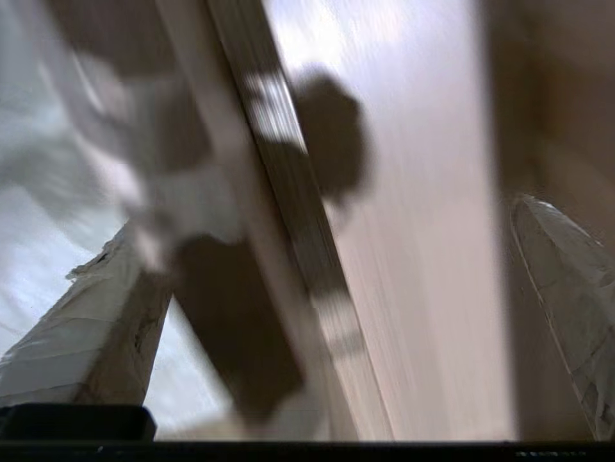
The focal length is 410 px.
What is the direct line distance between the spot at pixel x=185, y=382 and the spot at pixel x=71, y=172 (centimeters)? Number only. 38.3
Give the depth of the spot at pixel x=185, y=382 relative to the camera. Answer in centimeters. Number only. 70.3
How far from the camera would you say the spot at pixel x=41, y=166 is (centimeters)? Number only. 51.1
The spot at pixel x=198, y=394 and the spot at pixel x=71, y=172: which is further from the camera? spot at pixel x=198, y=394
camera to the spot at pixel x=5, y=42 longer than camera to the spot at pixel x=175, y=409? nope
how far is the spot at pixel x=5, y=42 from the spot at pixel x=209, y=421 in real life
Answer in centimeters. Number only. 63.8
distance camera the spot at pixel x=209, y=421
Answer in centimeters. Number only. 75.5
